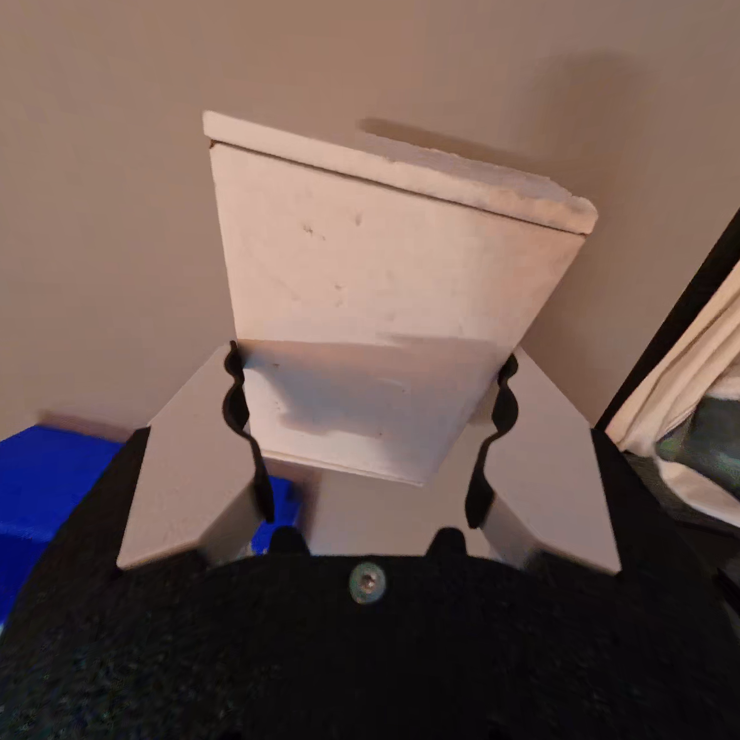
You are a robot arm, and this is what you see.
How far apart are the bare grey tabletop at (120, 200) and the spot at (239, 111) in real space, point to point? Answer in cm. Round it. ~10 centimetres
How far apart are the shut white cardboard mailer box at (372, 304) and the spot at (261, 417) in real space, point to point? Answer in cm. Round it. ~8 centimetres
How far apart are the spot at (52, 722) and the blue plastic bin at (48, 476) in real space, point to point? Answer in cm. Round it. ~32 centimetres
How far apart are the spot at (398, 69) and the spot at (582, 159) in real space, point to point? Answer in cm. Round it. ~11 centimetres
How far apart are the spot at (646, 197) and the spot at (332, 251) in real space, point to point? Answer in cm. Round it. ~20 centimetres
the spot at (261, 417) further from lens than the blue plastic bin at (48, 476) no
